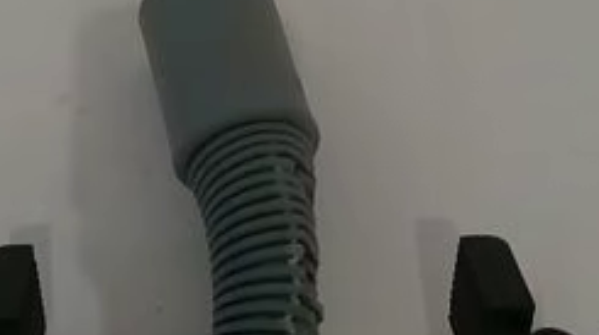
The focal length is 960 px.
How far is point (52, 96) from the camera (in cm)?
18.4
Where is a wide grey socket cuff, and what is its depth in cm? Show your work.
Location: (218, 59)
Endpoints: (152, 76), (288, 38)
Size in pixels = sqrt((288 - 152)^2 + (76 - 38)^2) = 141 px
Actual size: about 2.4 cm
Depth = focal length * actual size / size in pixels = 960 * 2.4 / 141 = 16.3 cm
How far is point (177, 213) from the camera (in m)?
0.173
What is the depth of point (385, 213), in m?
0.171
